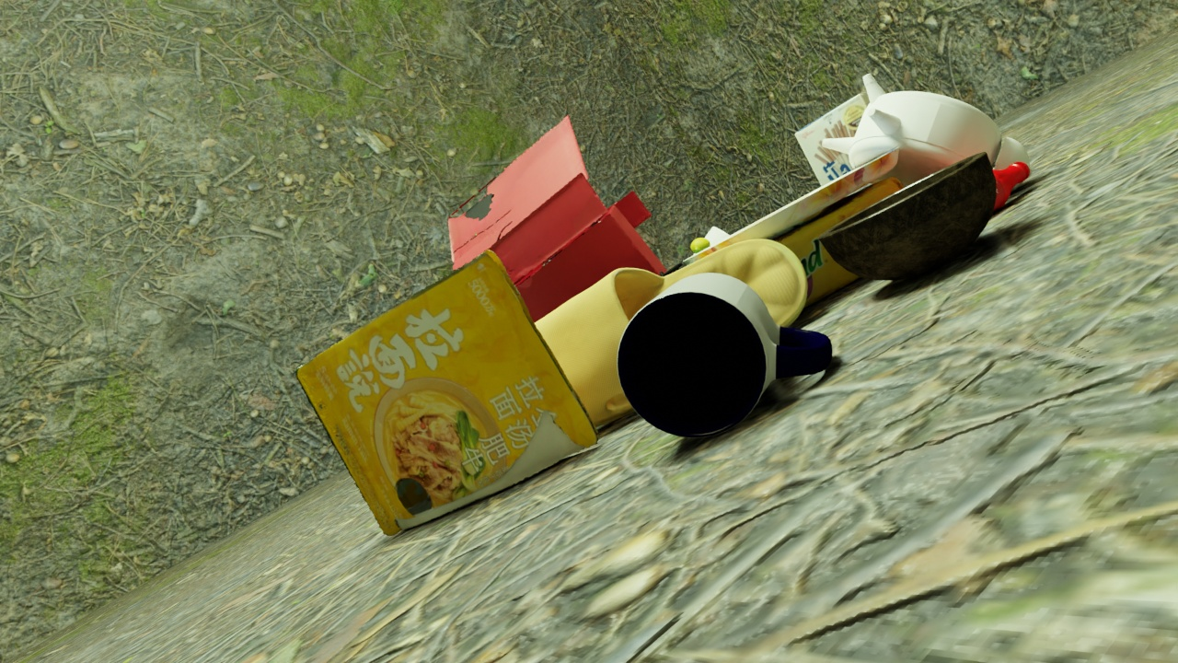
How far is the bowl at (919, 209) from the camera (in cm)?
58.9
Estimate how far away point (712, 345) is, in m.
0.441
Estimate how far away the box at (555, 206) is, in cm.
98.8
